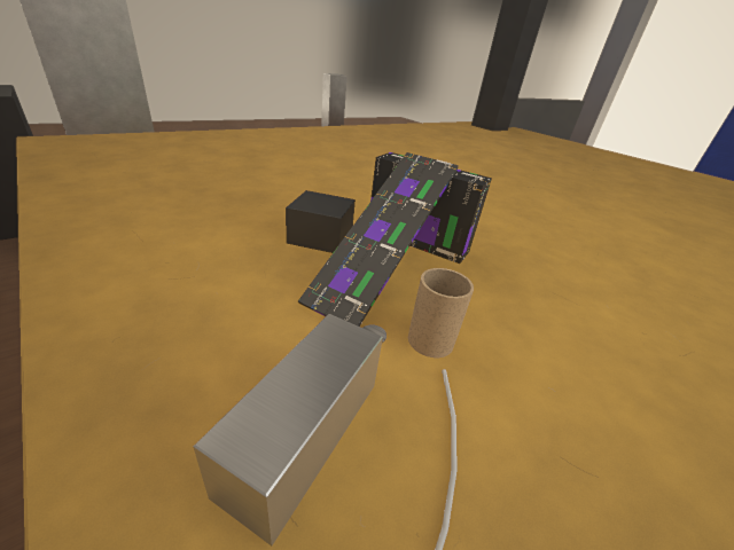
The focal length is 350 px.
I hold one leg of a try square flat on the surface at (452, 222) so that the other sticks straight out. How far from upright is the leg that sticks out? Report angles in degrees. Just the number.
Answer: 90
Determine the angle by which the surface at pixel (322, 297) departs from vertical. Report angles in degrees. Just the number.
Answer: 61
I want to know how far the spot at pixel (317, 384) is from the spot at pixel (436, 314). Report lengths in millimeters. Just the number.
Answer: 117
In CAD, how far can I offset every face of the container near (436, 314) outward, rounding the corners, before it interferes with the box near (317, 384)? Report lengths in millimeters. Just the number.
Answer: 56
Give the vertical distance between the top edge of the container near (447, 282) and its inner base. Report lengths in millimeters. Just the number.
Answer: 57
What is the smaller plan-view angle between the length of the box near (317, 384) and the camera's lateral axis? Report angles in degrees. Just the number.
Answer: 63
